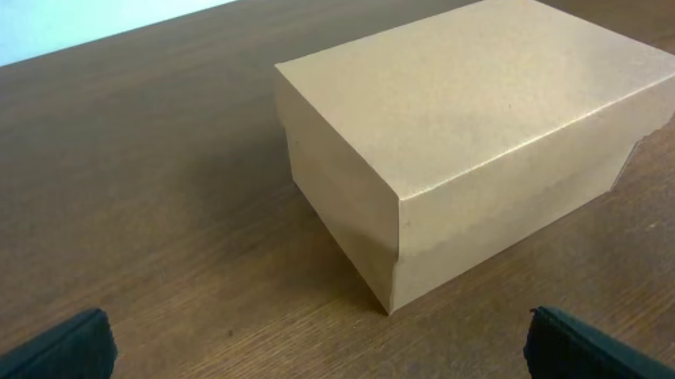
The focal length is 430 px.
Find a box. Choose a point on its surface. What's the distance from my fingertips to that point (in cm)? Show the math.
Where the fingertips would meet: at (321, 329), depth ≈ 9.5 cm
Box: at (468, 118), depth ≈ 21.1 cm
Ahead = object depth - fingertip depth = 21.1 - 9.5 = 11.6 cm
Right of the fingertips ≈ 7.2 cm
Down from the fingertips ≈ -6.4 cm
Distance = √(ahead² + right² + down²) = √(11.6² + 7.2² + (-6.4)²) = 15.1 cm
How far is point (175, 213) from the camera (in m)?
0.315
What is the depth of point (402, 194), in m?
0.177
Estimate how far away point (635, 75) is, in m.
0.230
